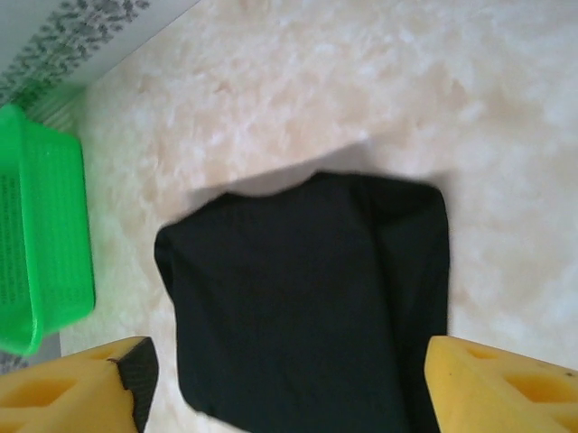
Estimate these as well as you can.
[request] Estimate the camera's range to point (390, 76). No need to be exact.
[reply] 277 millimetres
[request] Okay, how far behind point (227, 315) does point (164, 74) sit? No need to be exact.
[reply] 83 millimetres
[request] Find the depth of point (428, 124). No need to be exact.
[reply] 260 millimetres
